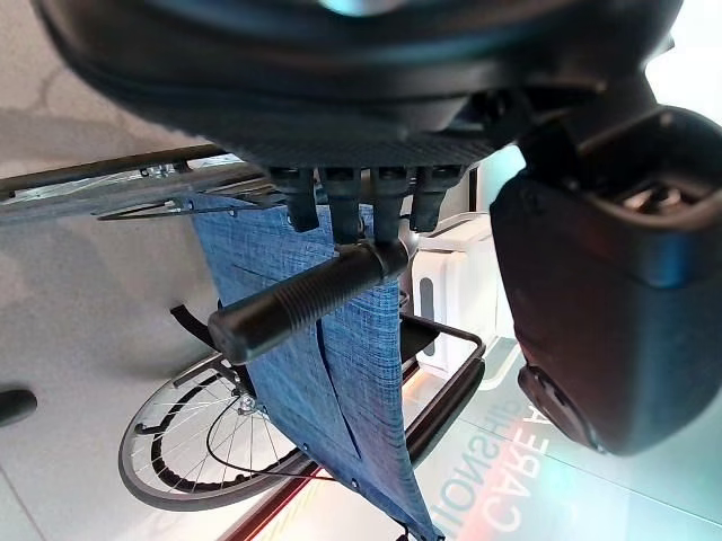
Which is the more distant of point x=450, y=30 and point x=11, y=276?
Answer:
point x=11, y=276
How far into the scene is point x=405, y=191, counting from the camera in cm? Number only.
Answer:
13.3
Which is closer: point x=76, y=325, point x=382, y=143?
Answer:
point x=382, y=143
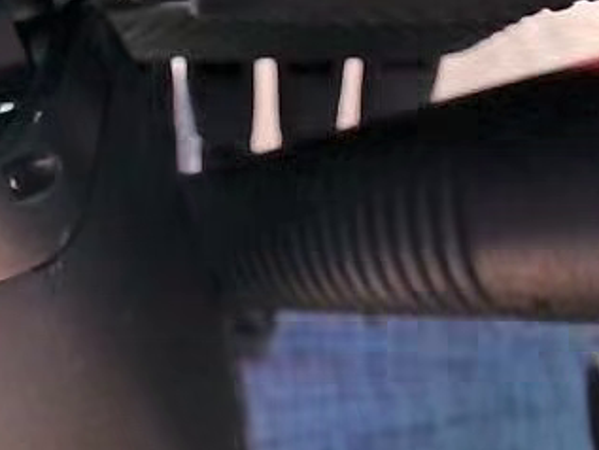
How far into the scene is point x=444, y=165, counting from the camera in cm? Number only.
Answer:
6.9
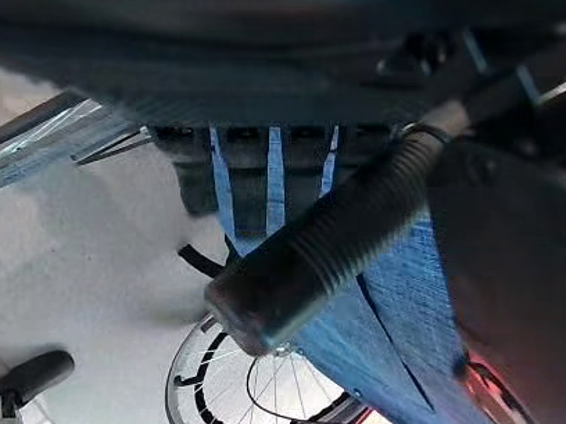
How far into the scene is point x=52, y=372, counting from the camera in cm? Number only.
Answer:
70.3
